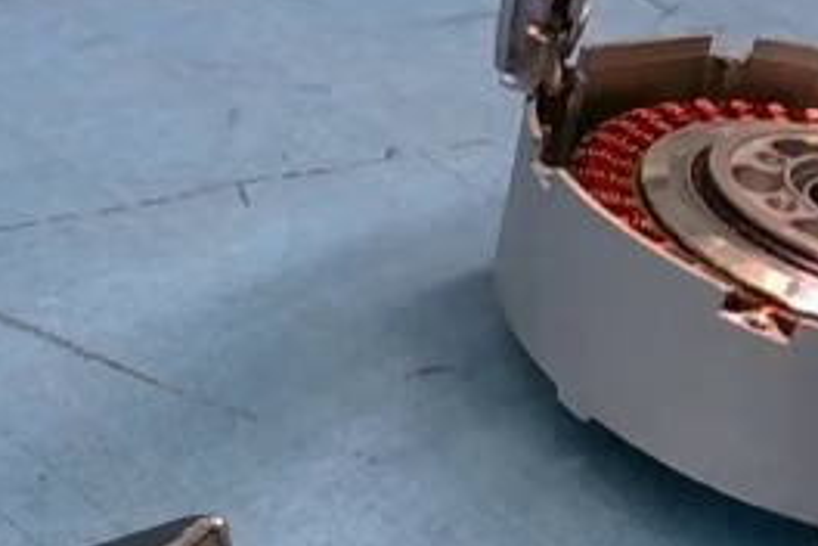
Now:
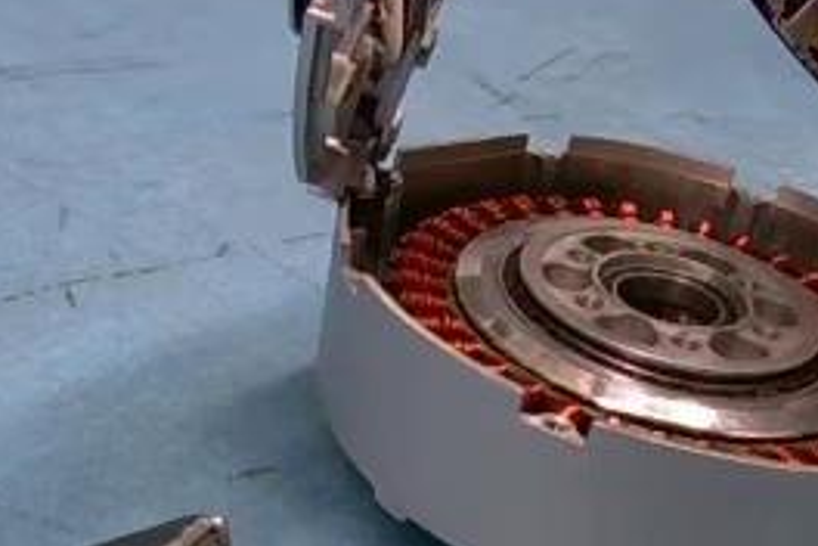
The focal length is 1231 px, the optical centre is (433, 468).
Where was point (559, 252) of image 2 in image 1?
[748, 155]
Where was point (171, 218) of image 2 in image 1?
[340, 121]
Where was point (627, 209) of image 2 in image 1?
[813, 115]
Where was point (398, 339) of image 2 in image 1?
[593, 234]
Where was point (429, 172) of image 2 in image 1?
[612, 71]
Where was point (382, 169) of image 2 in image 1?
[568, 65]
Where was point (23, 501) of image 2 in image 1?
[208, 389]
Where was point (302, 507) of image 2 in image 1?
[479, 406]
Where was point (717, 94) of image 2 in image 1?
out of view
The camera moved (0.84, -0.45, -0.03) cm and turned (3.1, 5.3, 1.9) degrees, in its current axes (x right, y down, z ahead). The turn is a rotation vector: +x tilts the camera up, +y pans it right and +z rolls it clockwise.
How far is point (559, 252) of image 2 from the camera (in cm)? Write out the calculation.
Same point in image 1: (748, 155)
Lens distortion: small
With the camera's turn undone = (748, 155) rotated by (-3.1, -5.3, -1.9) degrees = (617, 222)
Disparity in x = 617 - 559 = 58 px
Pixels from centre = 617 - 433 = 184 px
Depth = (focal length * move right - pixels from centre * move ahead) / disparity = (1231 * 0.84 - 184 * (-0.03)) / 58 = (1034.04 - (-5.52)) / 58 = 1039.56 / 58 = 17.9 cm
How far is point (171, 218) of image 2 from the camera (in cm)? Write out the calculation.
Same point in image 1: (340, 121)
Lens distortion: small
With the camera's turn undone = (340, 121) rotated by (-3.1, -5.3, -1.9) degrees = (216, 193)
Disparity in x = 216 - 171 = 45 px
Pixels from centre = 216 - 433 = -217 px
Depth = (focal length * move right - pixels from centre * move ahead) / disparity = (1231 * 0.84 - (-217) * (-0.03)) / 45 = (1034.04 - 6.51) / 45 = 1027.53 / 45 = 22.8 cm
